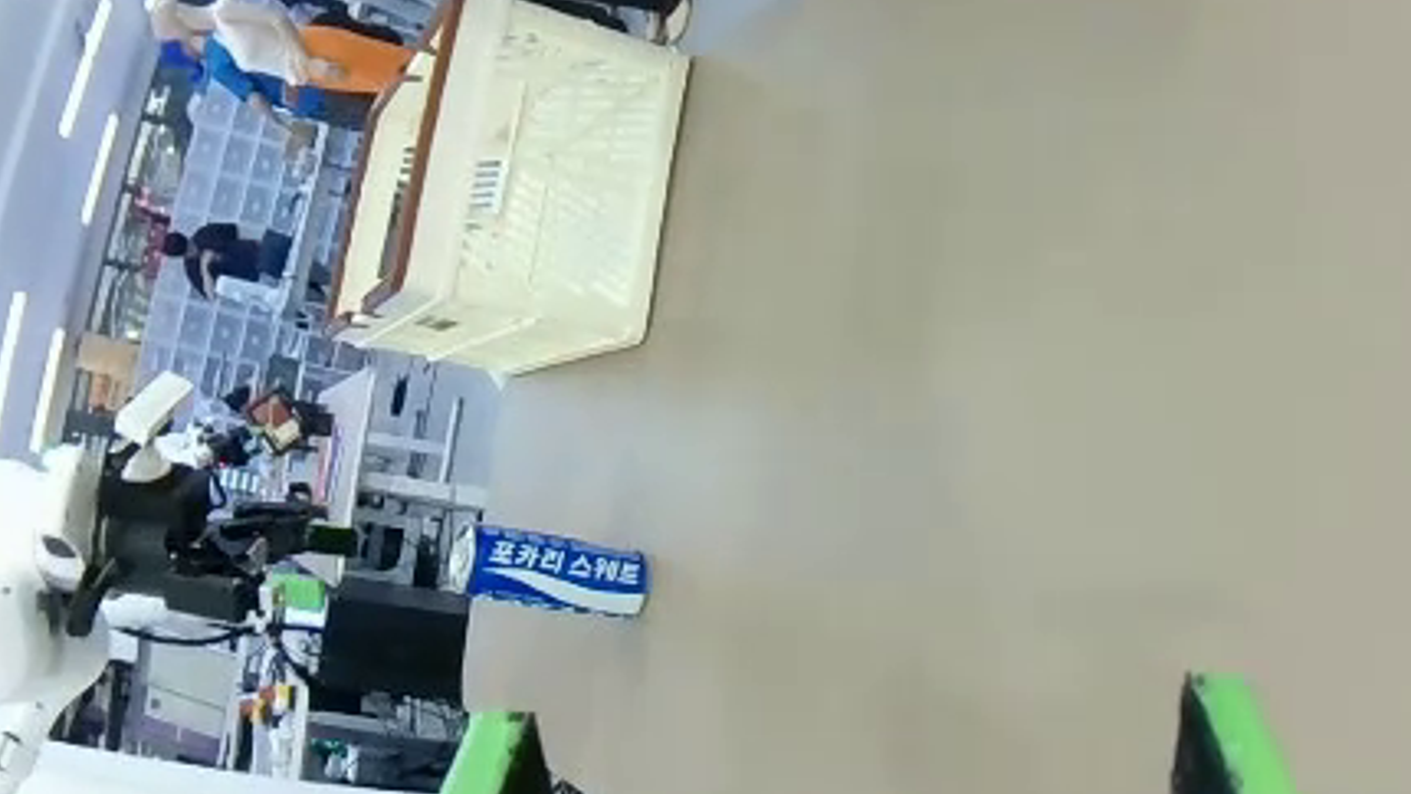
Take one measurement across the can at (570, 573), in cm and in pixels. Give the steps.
Real span ≈ 12.8 cm
Edges: (473, 560), (648, 585)
Apparent span = √((648 - 473)² + (585 - 560)²) = 177 px
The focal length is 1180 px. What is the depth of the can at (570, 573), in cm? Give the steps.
Distance = focal length × real span / apparent span = 1180 × 12.8 / 177 = 85.3 cm
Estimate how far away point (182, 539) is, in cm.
72.0
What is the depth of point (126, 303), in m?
4.862
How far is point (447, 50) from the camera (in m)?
0.862
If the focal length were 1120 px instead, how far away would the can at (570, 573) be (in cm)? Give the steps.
Distance = focal length × real span / apparent span = 1120 × 12.8 / 177 = 81.0 cm
